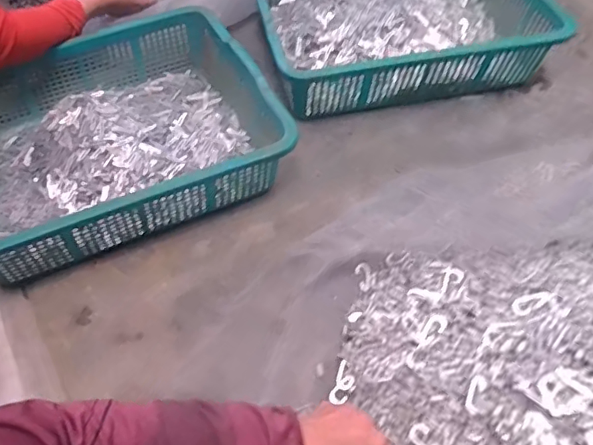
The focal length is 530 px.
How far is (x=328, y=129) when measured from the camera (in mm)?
895

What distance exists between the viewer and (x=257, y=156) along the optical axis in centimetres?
70.8

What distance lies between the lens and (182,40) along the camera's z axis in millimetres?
928

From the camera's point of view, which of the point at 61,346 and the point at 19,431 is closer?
the point at 19,431

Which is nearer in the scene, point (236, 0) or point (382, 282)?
point (382, 282)

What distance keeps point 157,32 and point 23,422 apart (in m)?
0.73

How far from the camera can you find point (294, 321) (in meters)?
0.69

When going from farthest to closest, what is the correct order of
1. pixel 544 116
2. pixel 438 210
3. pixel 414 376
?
pixel 544 116 > pixel 438 210 > pixel 414 376

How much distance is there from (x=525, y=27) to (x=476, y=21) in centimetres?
10.6

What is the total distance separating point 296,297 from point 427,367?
0.574 feet

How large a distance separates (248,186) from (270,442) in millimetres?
415

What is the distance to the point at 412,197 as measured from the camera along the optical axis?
0.82 m

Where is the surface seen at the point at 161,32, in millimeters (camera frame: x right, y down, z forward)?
(-242, -338, 899)

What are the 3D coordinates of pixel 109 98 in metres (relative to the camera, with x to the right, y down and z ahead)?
(-0.303, -0.200, 0.817)

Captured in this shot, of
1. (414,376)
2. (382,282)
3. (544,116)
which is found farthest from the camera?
(544,116)

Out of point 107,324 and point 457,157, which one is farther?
point 457,157

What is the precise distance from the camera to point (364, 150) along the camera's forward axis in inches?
34.50

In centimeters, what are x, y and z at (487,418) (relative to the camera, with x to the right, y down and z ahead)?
(19.0, 19.7, 58.7)

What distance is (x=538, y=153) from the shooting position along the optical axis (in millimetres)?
890

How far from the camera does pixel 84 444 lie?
37.5 cm

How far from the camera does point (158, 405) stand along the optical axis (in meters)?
0.43

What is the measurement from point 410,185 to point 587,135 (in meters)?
0.33

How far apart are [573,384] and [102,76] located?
81.8cm
